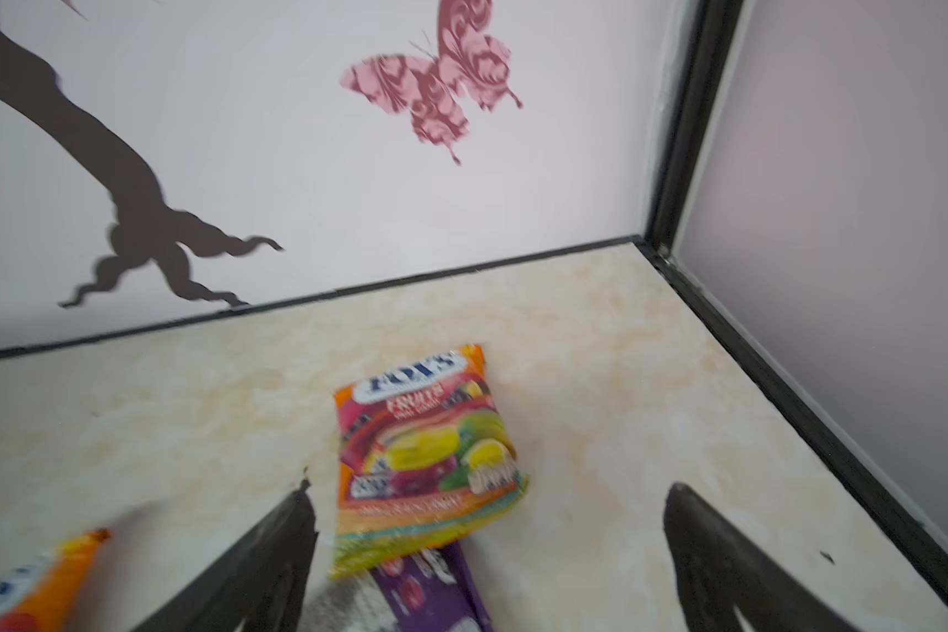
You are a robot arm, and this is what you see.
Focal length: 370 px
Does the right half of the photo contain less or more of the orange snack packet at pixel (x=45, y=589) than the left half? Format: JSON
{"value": "less"}
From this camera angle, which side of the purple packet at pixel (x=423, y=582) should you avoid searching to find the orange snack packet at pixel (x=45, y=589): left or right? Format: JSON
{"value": "right"}
